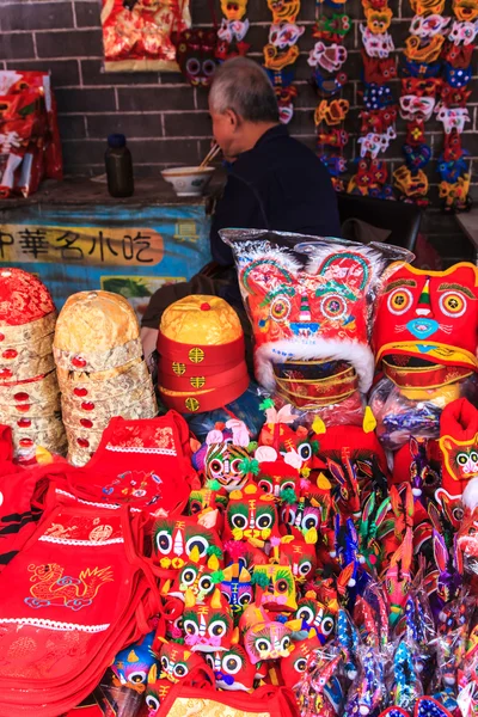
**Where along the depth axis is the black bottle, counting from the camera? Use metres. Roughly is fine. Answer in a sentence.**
The z-distance from the camera to the black bottle is 3.6 metres.

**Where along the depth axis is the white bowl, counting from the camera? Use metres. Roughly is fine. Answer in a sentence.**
The z-distance from the camera to the white bowl is 3.5 metres.

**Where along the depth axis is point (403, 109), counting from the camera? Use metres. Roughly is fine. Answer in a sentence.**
The z-distance from the camera to point (403, 109) is 3.8 metres.

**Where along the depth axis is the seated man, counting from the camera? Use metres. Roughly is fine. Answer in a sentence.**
The z-distance from the camera to the seated man is 3.0 metres.

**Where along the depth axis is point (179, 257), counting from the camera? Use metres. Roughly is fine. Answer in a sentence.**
The z-distance from the camera to point (179, 257) is 3.7 metres.

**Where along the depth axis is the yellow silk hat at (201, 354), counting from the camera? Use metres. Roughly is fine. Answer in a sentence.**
The z-distance from the camera to the yellow silk hat at (201, 354) is 2.2 metres.

